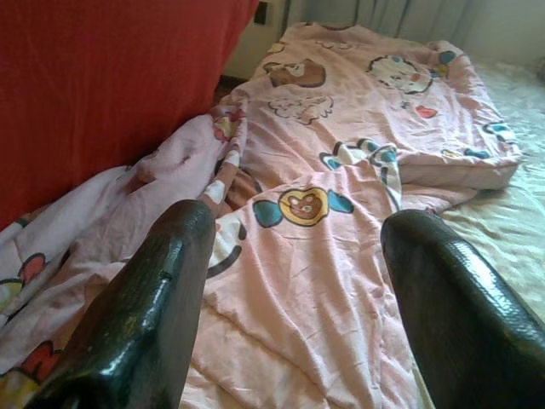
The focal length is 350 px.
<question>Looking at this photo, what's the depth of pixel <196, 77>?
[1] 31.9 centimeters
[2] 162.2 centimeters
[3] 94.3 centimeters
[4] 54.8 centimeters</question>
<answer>[4]</answer>
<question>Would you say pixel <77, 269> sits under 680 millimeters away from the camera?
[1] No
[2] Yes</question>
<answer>[2]</answer>
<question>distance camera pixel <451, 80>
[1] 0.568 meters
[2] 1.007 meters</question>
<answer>[2]</answer>
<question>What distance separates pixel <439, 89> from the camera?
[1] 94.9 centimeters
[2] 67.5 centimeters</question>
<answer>[1]</answer>
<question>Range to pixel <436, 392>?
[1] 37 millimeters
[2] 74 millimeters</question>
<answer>[2]</answer>
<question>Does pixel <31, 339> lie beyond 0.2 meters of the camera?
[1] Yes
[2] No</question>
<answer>[1]</answer>
